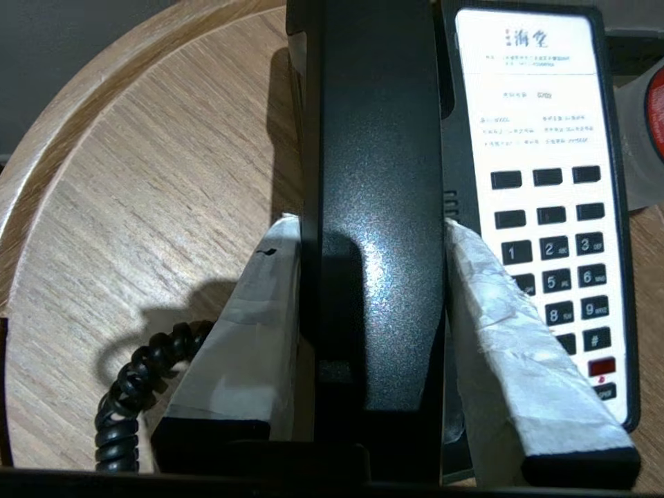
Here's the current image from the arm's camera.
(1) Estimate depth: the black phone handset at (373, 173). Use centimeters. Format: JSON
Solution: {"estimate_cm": 9.9}
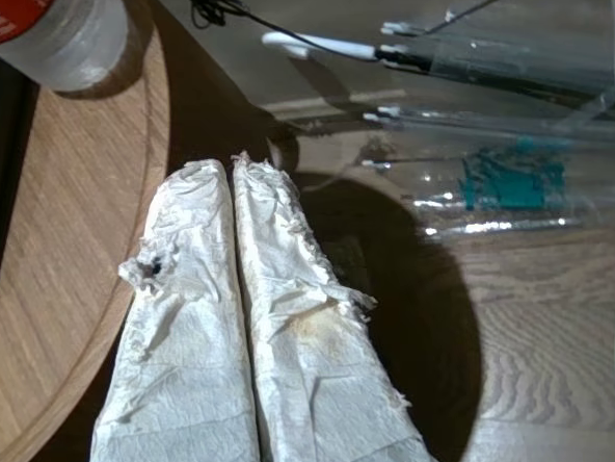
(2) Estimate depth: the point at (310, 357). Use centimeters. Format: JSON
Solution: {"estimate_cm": 8.1}
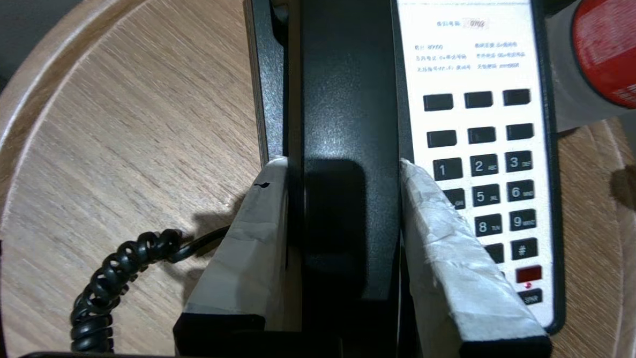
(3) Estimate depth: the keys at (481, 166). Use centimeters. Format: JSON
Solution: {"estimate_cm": 17.7}
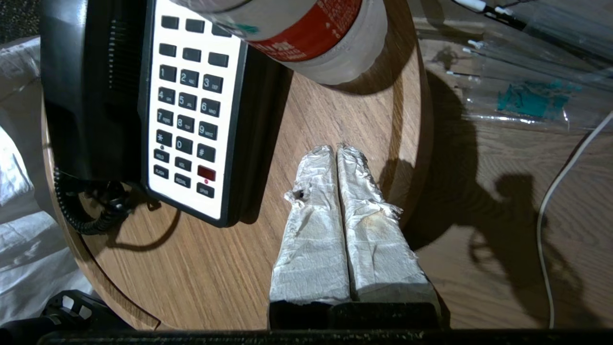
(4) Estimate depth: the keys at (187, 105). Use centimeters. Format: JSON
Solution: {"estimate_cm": 20.8}
